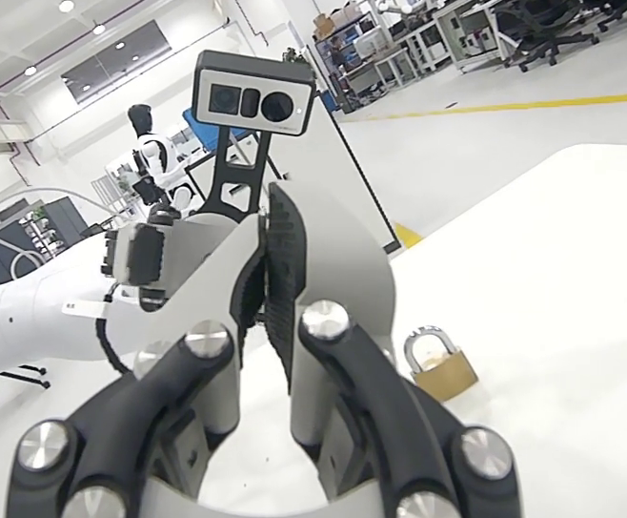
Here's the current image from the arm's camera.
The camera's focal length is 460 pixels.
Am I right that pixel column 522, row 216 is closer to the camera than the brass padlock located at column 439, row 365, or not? No.
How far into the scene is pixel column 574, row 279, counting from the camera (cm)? About 42.9 cm from the camera.
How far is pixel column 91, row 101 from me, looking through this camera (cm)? 574.8 cm from the camera.
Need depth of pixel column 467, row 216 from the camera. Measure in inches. Close to 25.0 in.
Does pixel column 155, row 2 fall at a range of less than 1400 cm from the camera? Yes.
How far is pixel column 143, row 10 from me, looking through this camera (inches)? About 230.8 in.
